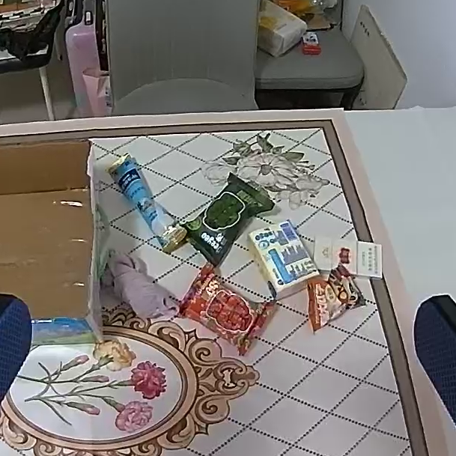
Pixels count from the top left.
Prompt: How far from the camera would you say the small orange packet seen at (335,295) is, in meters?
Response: Looks like 0.57 m.

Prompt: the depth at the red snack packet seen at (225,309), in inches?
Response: I'd estimate 23 in.

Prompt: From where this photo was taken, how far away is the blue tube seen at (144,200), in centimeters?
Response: About 66 cm from the camera.

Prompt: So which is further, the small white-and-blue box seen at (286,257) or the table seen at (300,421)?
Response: The small white-and-blue box is deeper.

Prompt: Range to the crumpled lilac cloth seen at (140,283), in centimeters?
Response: Maybe 57 cm.

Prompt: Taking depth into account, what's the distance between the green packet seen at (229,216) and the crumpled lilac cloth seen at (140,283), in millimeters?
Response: Close to 160 mm.

